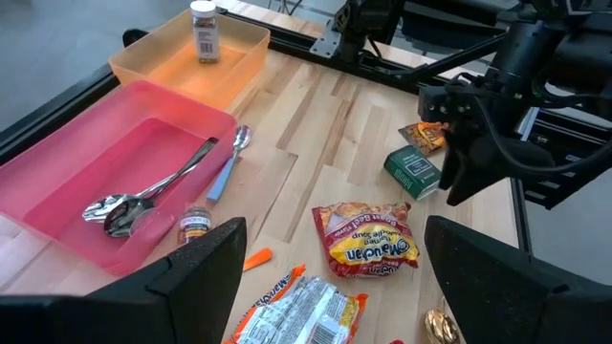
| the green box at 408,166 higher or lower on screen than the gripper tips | higher |
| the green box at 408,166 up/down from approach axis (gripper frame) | down by 100 mm |
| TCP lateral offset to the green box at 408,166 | right by 146 mm |
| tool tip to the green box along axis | 368 mm |
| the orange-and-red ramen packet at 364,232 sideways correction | right by 60 mm |
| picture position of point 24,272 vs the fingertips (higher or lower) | lower |
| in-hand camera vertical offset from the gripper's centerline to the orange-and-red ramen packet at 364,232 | down by 146 mm |
